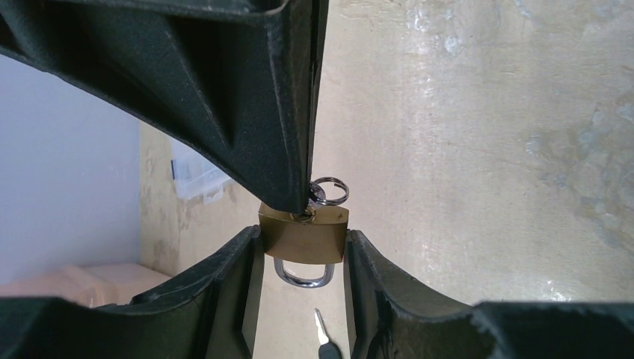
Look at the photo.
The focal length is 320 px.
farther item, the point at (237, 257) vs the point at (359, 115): the point at (359, 115)
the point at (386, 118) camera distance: 257 mm
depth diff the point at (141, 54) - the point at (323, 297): -225 mm
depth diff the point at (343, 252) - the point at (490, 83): -73 mm
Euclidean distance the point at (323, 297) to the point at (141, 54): 269 mm
